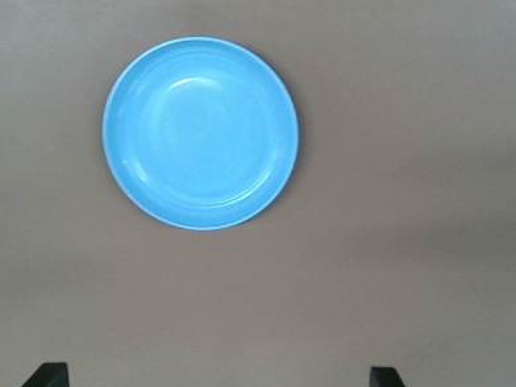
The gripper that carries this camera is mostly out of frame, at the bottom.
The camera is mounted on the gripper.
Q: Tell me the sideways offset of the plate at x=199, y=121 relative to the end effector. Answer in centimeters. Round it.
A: 5 cm to the left
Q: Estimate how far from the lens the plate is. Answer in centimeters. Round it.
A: 54 cm
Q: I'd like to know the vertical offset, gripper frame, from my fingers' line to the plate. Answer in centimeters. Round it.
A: 9 cm up
